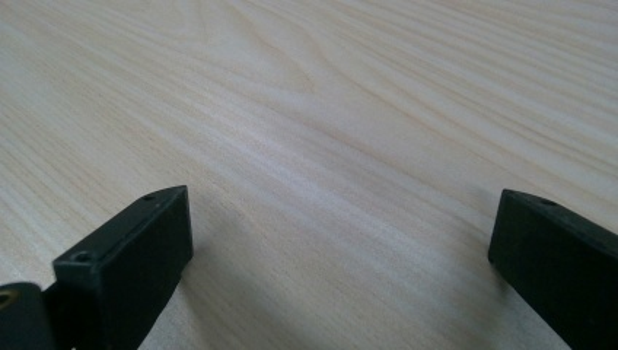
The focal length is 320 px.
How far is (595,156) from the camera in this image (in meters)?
0.115

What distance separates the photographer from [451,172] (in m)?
0.112

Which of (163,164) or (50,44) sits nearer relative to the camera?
(163,164)

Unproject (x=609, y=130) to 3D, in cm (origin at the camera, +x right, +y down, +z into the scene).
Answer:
(11.5, -1.7, 12.0)

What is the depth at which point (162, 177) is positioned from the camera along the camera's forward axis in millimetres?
112

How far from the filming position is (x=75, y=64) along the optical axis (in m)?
0.136

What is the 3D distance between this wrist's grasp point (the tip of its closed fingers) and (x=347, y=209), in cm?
0.9

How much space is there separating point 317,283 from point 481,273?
5.1cm

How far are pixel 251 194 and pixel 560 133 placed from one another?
0.118m

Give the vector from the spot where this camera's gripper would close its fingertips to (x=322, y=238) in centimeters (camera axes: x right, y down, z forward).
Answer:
(-0.4, 1.4, -1.1)

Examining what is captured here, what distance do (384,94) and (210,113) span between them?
70mm

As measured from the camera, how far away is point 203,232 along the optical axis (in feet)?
0.338

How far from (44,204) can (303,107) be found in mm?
97

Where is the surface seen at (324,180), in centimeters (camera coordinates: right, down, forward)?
(0.5, 0.2, 11.1)

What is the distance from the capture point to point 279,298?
9.4 centimetres

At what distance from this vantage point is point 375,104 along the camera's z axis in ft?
0.414

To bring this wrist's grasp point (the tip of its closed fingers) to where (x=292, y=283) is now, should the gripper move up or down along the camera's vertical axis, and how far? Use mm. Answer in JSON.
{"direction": "down", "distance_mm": 26}

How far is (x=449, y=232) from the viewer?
10.3cm

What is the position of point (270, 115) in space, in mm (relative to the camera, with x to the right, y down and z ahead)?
(-15, -23, 124)

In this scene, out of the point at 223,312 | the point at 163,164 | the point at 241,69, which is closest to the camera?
the point at 223,312

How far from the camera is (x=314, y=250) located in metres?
0.100

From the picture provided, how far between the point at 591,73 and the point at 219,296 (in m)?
0.170

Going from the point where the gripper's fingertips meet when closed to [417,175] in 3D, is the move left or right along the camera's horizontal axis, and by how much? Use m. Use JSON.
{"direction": "right", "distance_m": 0.030}

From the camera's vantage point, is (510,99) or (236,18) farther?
(236,18)

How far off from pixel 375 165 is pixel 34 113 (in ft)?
0.443

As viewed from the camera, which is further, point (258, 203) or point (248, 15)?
point (248, 15)

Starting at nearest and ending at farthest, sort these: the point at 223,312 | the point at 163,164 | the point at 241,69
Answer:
the point at 223,312, the point at 163,164, the point at 241,69
